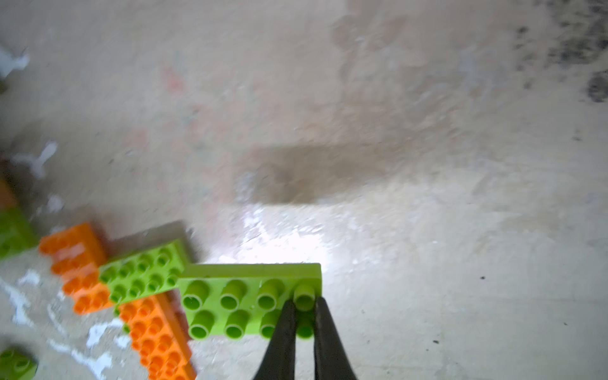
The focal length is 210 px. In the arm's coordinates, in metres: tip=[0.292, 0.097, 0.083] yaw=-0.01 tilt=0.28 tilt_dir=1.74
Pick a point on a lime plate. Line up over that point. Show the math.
Lime plate: at (237, 295)
Where the gripper would land: (309, 239)
Gap right in the picture ≈ -0.028 m
Gap up in the picture ≈ 0.008 m (measured in the arm's xy plane; from this camera angle, the point appears below the landing spot)
Picture right, in the arm's axes = (cos(yaw), sin(yaw)) = (cos(-0.01), sin(-0.01)) = (1.000, -0.010)
Picture up, in the arm's axes = (-sin(yaw), cos(yaw)) = (0.010, 1.000)
Move = gap right × picture right + gap up × picture up = -0.028 × (1.000, -0.010) + 0.008 × (0.010, 1.000) = (-0.028, 0.008) m
New position = tip + move = (0.292, 0.097) + (-0.028, 0.008) = (0.264, 0.105) m
Distance to move = √((-0.028)² + 0.008²) = 0.029 m
Lined up before moving (within 0.02 m)? 0.029 ≥ 0.02, so no
